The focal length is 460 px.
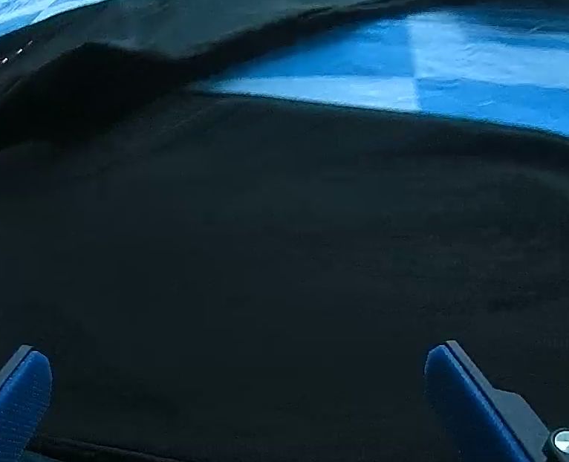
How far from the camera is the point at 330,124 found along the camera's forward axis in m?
0.24

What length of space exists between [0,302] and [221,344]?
0.382 ft

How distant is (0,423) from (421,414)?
125 millimetres

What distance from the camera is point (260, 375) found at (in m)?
0.16

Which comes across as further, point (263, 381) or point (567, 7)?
point (567, 7)

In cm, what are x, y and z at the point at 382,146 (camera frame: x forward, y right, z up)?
(22.3, 4.9, 4.2)

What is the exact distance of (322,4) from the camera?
12.80 inches

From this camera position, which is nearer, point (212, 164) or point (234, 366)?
point (234, 366)

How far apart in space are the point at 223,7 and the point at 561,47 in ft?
0.89

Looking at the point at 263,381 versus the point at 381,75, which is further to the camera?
the point at 381,75

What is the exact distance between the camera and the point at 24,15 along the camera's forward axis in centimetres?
52.3

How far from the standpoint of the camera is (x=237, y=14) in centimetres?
33.0

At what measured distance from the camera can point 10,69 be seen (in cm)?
37.1

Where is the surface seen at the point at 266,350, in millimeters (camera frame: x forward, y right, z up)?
(164, -6, -44)

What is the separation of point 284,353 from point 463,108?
0.17m

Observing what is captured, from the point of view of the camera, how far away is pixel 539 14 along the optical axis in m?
0.30

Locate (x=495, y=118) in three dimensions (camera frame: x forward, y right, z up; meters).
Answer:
(0.235, 0.121, 0.062)

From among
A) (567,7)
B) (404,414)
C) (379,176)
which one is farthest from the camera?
(567,7)

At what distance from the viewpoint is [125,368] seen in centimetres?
16.5

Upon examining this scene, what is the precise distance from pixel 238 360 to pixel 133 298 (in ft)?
0.18

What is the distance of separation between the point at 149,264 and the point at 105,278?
0.02 metres

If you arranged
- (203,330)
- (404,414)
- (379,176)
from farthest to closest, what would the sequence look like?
(379,176)
(203,330)
(404,414)

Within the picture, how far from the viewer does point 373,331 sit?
16.3cm
